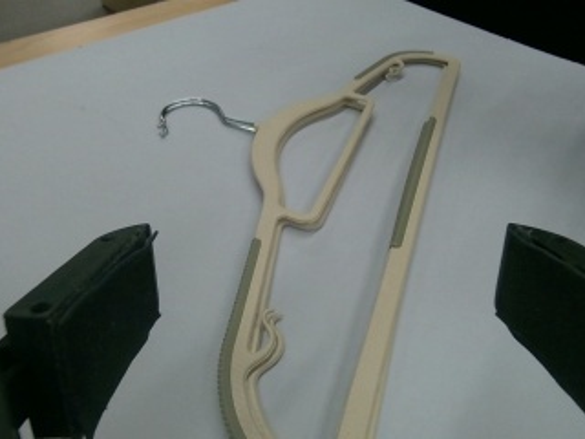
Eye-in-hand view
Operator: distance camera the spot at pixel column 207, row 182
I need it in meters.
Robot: 0.269 meters.
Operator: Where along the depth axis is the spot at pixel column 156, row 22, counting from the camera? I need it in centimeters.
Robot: 46.7 centimeters.
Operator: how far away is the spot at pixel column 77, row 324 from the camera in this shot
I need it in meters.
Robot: 0.064 meters.
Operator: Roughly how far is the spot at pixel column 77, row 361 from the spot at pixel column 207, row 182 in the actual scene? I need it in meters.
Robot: 0.212 meters.
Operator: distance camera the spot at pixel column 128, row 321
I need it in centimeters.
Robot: 8.1 centimeters.
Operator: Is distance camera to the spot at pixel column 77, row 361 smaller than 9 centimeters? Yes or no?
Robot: Yes.
